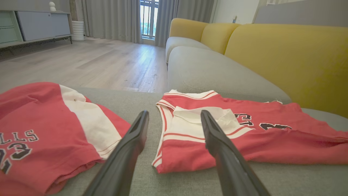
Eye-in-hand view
| estimated depth of the jersey near <244, 136> | 21.0 cm |
| camera depth of the spot at <68, 131> | 16.3 cm |
| viewer distance to the spot at <116, 25> | 311.8 cm |
| the spot at <217, 139> z distance from camera | 7.7 cm |
